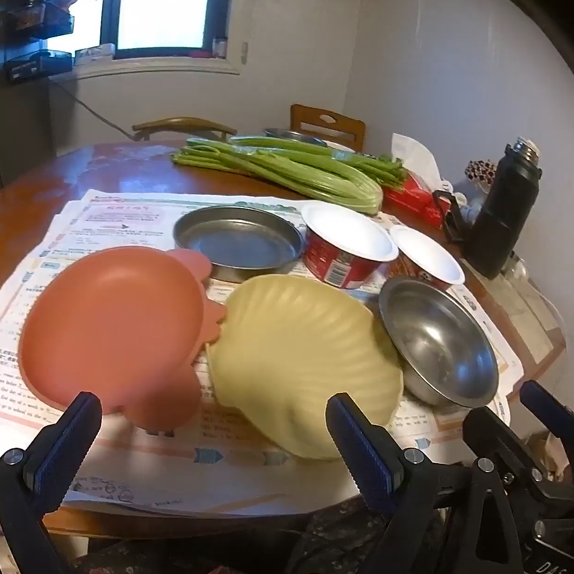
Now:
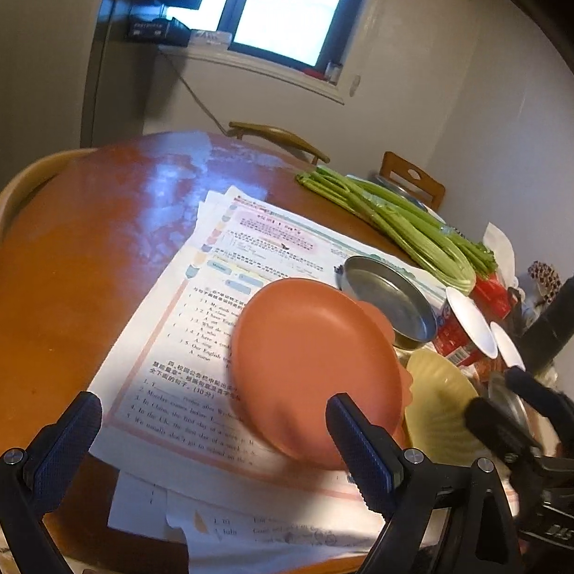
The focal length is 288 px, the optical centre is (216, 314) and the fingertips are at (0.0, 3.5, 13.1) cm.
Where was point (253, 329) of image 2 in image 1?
[48, 307]
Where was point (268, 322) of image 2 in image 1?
[62, 298]
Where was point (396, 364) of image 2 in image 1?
[202, 297]
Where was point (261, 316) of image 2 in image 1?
[57, 294]
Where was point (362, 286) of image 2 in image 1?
[210, 236]
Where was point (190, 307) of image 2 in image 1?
[20, 304]
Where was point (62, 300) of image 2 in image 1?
out of view
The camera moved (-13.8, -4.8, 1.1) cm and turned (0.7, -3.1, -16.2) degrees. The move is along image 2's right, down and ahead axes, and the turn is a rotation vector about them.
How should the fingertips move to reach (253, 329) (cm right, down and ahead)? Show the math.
Match in image 1: (48, 307)
Lens distortion: too large to triangulate
Depth by eye ≈ 19.6 cm
Right of the camera = (x − centre x) × depth / focal length = (253 − 216) × 19.6 / 288 = 2.5 cm
Down from the camera = (y − centre y) × depth / focal length = (329 − 314) × 19.6 / 288 = 1.0 cm
Offset = (right, down, depth) − fingertips = (2.5, 1.0, 19.6) − (0.0, 3.5, 13.1) = (2.5, -2.5, 6.5) cm
If I closed now, would that point be between the fingertips? no
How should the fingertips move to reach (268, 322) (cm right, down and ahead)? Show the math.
Match in image 1: (62, 298)
Lens distortion: too large to triangulate
Depth by eye ≈ 20.9 cm
Right of the camera = (x − centre x) × depth / focal length = (268 − 216) × 20.9 / 288 = 3.8 cm
Down from the camera = (y − centre y) × depth / focal length = (322 − 314) × 20.9 / 288 = 0.6 cm
Offset = (right, down, depth) − fingertips = (3.8, 0.6, 20.9) − (0.0, 3.5, 13.1) = (3.8, -2.9, 7.8) cm
If I closed now, would that point be between the fingertips? no
